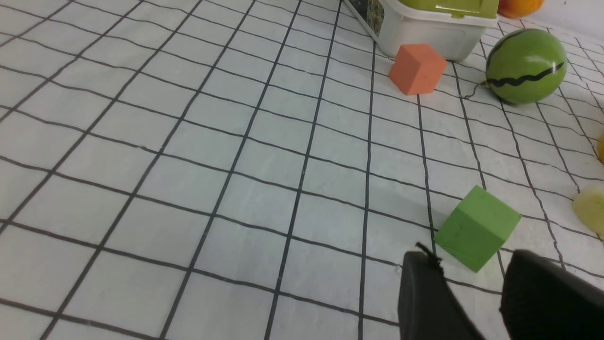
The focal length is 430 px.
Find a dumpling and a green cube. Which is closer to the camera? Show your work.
Dumpling: at (592, 208), depth ≈ 34.4 cm
Green cube: at (476, 226), depth ≈ 26.9 cm
Depths: 26.9 < 34.4
Closer to the camera: green cube
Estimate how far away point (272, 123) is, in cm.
34.2
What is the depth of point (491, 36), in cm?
61.1
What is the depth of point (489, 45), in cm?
57.7
